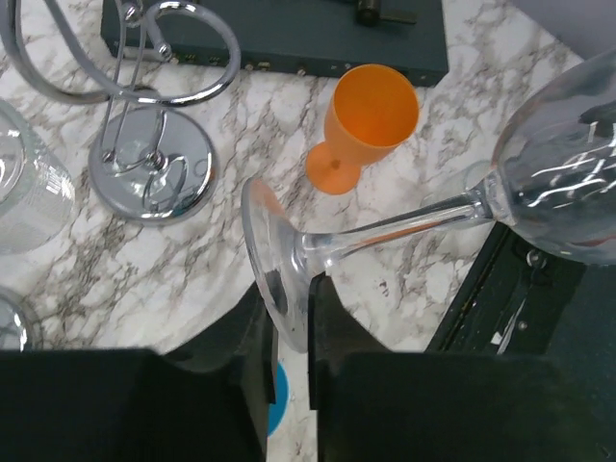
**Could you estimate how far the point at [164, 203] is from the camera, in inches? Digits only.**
17.2

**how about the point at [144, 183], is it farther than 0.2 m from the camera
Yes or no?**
Yes

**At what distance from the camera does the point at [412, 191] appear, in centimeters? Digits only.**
52.1

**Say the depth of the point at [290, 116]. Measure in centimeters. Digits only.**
50.4

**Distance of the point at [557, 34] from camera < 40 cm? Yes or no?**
No

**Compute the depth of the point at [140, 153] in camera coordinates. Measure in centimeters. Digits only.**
43.3

